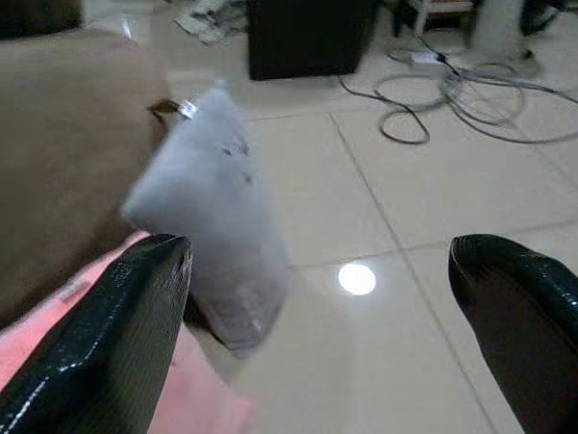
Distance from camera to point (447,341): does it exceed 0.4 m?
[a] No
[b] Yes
[b] Yes

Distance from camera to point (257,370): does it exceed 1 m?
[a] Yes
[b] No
[b] No

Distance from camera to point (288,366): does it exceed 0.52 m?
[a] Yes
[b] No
[a] Yes

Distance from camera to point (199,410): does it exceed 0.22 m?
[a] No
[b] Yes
[b] Yes

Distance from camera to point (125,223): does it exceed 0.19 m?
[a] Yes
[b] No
[a] Yes

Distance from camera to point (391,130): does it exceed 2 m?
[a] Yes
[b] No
[b] No

